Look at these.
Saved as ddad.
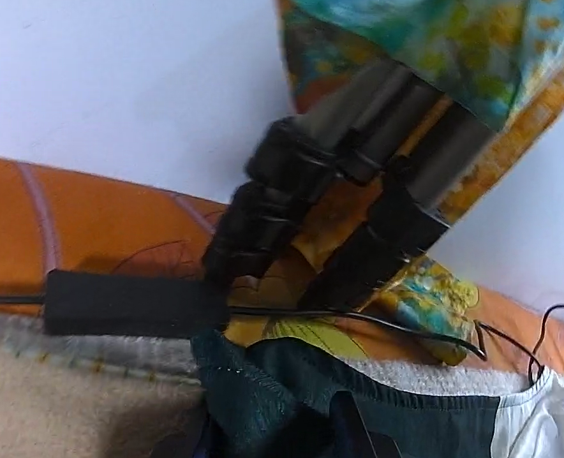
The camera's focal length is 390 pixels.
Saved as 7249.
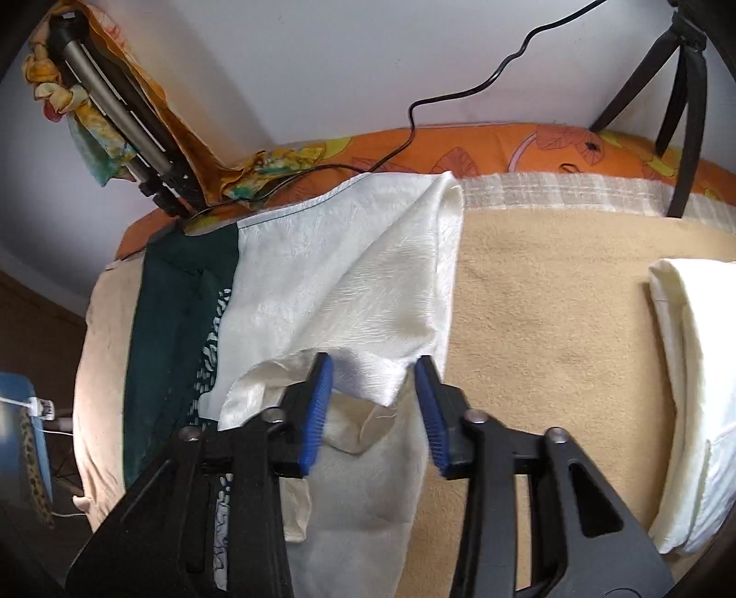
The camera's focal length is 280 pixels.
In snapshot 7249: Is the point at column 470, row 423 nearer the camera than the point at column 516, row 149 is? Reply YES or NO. YES
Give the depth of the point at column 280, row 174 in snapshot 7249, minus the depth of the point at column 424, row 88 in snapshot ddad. 13.8 cm
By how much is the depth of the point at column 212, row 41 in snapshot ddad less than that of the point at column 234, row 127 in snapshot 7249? 10.4 cm
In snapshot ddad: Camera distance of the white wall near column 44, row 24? 11.7 cm
